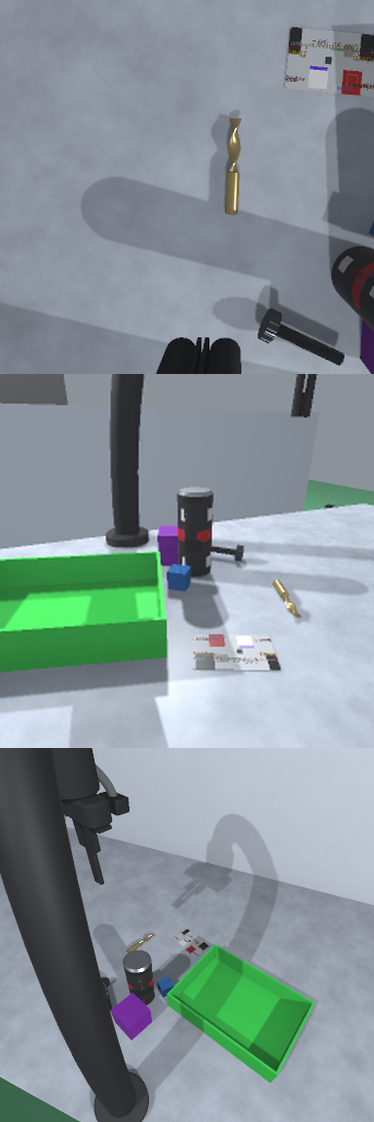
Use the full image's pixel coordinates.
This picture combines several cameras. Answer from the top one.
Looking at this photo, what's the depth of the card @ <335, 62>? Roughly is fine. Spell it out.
thirty-three centimetres
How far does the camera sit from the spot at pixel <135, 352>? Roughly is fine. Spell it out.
thirty-six centimetres
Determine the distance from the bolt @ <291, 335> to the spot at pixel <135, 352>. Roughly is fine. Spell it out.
fourteen centimetres
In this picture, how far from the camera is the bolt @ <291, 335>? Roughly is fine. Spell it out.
thirty-two centimetres
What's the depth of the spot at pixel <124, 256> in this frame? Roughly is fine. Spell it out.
thirty-five centimetres
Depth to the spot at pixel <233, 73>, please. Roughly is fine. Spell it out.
thirty-four centimetres
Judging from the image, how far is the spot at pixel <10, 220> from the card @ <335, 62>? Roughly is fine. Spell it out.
thirty-two centimetres
